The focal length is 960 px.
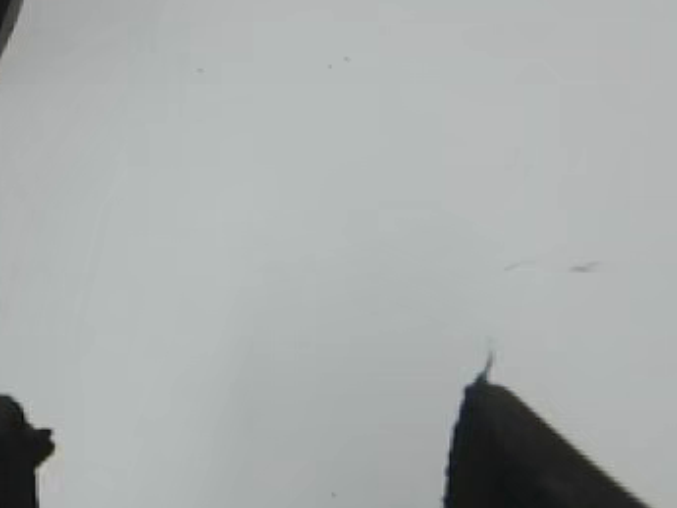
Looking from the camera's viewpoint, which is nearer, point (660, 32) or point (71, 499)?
point (71, 499)

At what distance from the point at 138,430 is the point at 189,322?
4.8cm

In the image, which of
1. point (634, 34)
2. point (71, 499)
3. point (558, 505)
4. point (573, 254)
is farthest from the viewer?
point (634, 34)

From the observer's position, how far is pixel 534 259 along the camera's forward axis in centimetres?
40.2

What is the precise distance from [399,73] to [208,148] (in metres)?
0.099

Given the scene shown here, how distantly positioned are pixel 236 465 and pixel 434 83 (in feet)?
0.679

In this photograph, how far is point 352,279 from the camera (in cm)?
38.7

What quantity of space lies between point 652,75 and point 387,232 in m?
0.159

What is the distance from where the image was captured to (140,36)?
451 mm

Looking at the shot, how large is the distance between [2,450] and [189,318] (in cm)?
26.8

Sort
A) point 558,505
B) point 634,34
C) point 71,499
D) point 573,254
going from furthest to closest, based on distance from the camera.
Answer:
point 634,34
point 573,254
point 71,499
point 558,505

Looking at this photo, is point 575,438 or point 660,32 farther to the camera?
point 660,32

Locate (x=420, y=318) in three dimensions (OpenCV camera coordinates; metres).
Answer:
(0.032, 0.025, 0.381)

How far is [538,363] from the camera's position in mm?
375

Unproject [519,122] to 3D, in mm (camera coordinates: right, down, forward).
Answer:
(81, -59, 443)

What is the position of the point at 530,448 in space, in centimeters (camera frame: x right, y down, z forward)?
(2.0, 2.0, 10.2)

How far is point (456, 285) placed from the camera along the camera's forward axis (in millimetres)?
391

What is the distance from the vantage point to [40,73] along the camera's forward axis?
0.432 meters

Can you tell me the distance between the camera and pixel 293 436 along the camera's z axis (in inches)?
13.68

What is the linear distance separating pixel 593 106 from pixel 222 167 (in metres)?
0.172

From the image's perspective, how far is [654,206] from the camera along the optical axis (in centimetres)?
42.3

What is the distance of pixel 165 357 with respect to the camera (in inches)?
14.14

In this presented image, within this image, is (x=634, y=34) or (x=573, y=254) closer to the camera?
(x=573, y=254)
